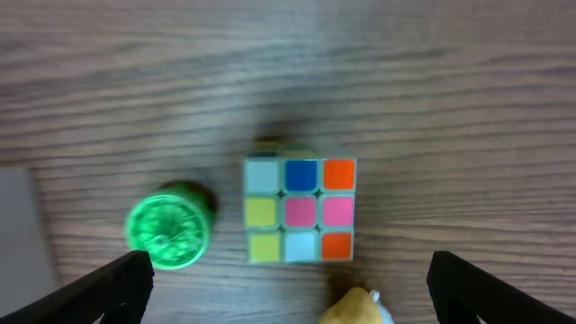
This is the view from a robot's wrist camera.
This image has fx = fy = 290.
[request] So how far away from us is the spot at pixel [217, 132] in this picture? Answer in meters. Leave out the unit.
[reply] 0.193
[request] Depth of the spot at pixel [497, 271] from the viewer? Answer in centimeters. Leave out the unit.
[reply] 21.9
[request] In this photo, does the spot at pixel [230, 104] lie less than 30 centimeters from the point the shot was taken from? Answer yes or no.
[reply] Yes.
